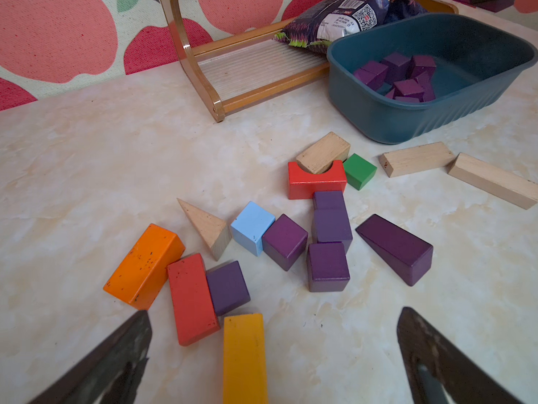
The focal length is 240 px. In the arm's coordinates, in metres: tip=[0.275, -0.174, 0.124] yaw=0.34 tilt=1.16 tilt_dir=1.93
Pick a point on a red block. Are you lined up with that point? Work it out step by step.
Red block: pixel (194, 312)
Going straight down, the gripper lands at: (277, 356)
Offset right in the picture ≈ -0.064 m
Offset up in the picture ≈ 0.025 m
Picture right, in the arm's axes = (cos(yaw), sin(yaw)) = (cos(0.34), sin(0.34)) = (0.943, 0.333)
Picture up, in the arm's axes = (-sin(yaw), cos(yaw)) = (-0.333, 0.943)
Move = offset right × picture right + offset up × picture up = -0.064 × (0.943, 0.333) + 0.025 × (-0.333, 0.943) = (-0.069, 0.002) m
Target = tip + move = (0.275, -0.174) + (-0.069, 0.002) = (0.206, -0.172) m
Distance to move = √((-0.069)² + 0.002²) = 0.069 m
Lined up (within 0.02 m)? 0.069 ≥ 0.02, so no
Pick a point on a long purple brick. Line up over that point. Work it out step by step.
Long purple brick: pixel (399, 247)
Going straight down, the gripper lands at: (277, 356)
Offset right in the picture ≈ 0.109 m
Offset up in the picture ≈ 0.071 m
Picture right, in the arm's axes = (cos(yaw), sin(yaw)) = (cos(0.34), sin(0.34)) = (0.943, 0.333)
Picture up, in the arm's axes = (-sin(yaw), cos(yaw)) = (-0.333, 0.943)
Move = offset right × picture right + offset up × picture up = 0.109 × (0.943, 0.333) + 0.071 × (-0.333, 0.943) = (0.079, 0.103) m
Target = tip + move = (0.275, -0.174) + (0.079, 0.103) = (0.354, -0.071) m
Distance to move = √(0.079² + 0.103²) = 0.130 m
Lined up to begin with (within 0.02 m)? 0.130 ≥ 0.02, so no
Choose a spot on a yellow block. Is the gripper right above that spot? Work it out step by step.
Yellow block: pixel (245, 380)
Going straight down, the gripper lands at: (277, 356)
Offset right in the picture ≈ -0.021 m
Offset up in the picture ≈ -0.015 m
Picture right, in the arm's axes = (cos(yaw), sin(yaw)) = (cos(0.34), sin(0.34)) = (0.943, 0.333)
Picture up, in the arm's axes = (-sin(yaw), cos(yaw)) = (-0.333, 0.943)
Move = offset right × picture right + offset up × picture up = -0.021 × (0.943, 0.333) + (-0.015) × (-0.333, 0.943) = (-0.015, -0.021) m
Target = tip + move = (0.275, -0.174) + (-0.015, -0.021) = (0.260, -0.195) m
Distance to move = √((-0.015)² + (-0.021)²) = 0.026 m
Lined up (within 0.02 m)? 0.026 ≥ 0.02, so no
